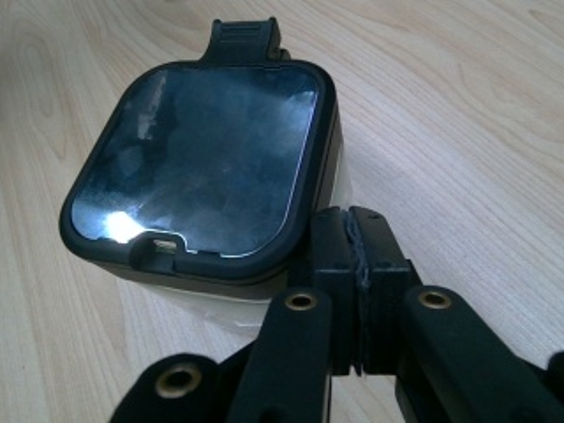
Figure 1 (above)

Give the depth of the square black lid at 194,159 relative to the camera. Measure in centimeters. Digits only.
11.4
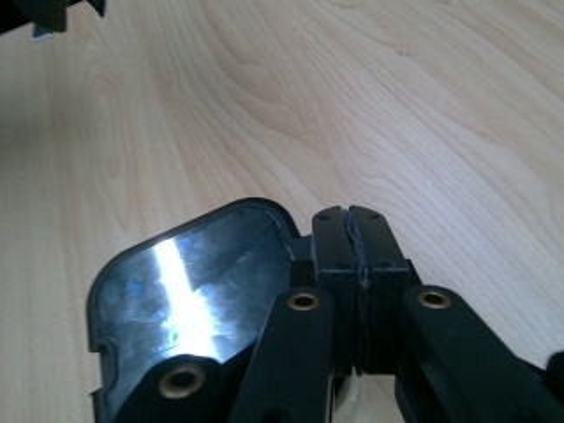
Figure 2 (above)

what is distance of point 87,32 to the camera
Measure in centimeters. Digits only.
39.5
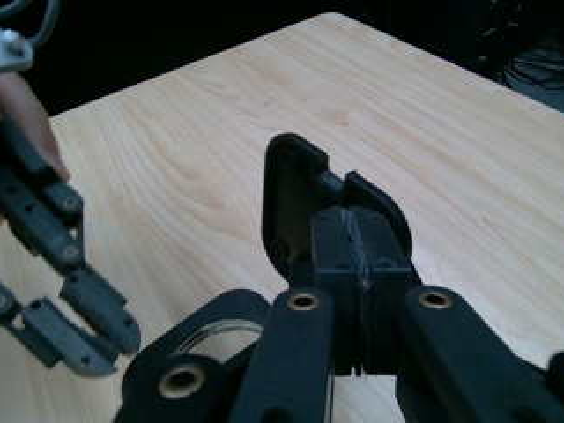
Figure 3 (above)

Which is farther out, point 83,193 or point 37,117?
point 83,193
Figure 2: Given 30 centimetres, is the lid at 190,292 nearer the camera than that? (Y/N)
Y
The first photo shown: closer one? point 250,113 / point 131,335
point 250,113
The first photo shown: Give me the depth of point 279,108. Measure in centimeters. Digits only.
11.6
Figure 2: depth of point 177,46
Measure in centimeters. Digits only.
35.0
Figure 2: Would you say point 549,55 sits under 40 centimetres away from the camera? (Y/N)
Y
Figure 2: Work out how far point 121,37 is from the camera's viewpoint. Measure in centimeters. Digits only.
37.7
